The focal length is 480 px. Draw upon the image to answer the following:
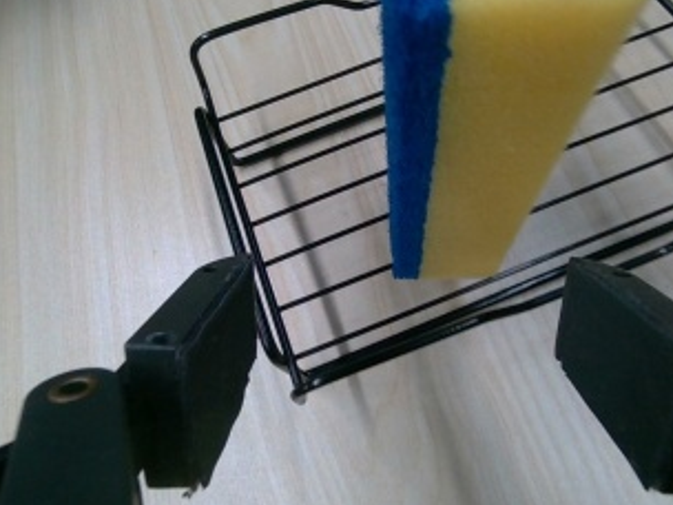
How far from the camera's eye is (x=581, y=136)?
0.210 meters

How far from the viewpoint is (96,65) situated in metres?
0.280

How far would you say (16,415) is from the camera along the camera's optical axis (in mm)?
204

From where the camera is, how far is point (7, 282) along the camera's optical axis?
9.06 inches

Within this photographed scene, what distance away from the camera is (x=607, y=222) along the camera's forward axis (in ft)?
0.634

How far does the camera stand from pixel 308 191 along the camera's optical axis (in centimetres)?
22.2

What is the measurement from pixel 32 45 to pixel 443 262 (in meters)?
0.292

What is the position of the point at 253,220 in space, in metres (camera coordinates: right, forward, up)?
(-0.038, 0.222, 0.015)

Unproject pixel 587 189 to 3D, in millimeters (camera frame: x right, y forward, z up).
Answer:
(107, 199, 27)

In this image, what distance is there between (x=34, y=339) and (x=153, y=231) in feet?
0.225

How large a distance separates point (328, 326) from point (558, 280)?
94 millimetres

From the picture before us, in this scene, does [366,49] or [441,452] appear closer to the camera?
[441,452]

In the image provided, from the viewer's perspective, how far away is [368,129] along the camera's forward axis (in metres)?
0.231

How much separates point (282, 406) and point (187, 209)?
10.3 cm

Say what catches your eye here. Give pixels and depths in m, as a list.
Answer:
- rack [257,240]: 0.217 m

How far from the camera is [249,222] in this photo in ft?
0.718

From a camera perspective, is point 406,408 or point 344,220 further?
point 344,220

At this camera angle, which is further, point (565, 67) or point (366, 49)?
point (366, 49)
